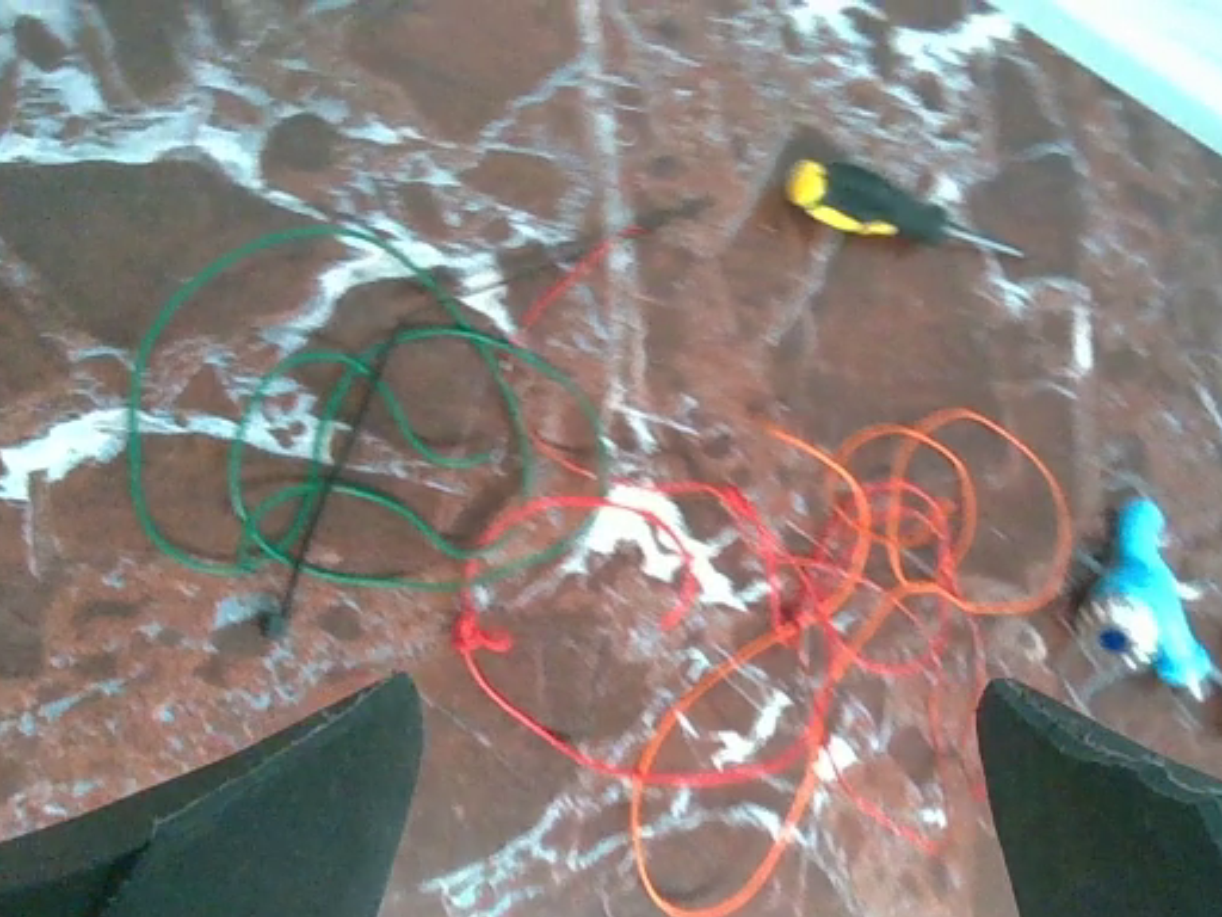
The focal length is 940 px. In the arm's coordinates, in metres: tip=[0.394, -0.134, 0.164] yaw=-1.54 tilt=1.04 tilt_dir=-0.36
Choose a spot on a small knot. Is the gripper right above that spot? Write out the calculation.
Small knot: pixel (473, 638)
Spot straight below the gripper: (392, 656)
Error right in the picture ≈ 0.026 m
Error up in the picture ≈ 0.005 m
Picture right, in the arm's axes = (cos(yaw), sin(yaw)) = (cos(-1.54), sin(-1.54)) = (0.031, -1.000)
Picture up, in the arm's axes = (-sin(yaw), cos(yaw)) = (1.000, 0.031)
Move = error right × picture right + error up × picture up = 0.026 × (0.031, -1.000) + 0.005 × (1.000, 0.031) = (0.006, -0.026) m
Goal = tip + move = (0.394, -0.134) + (0.006, -0.026) = (0.400, -0.160) m
Distance to move = √(0.006² + (-0.026)²) = 0.027 m
Lined up (within 0.02 m)? 0.027 ≥ 0.02, so no
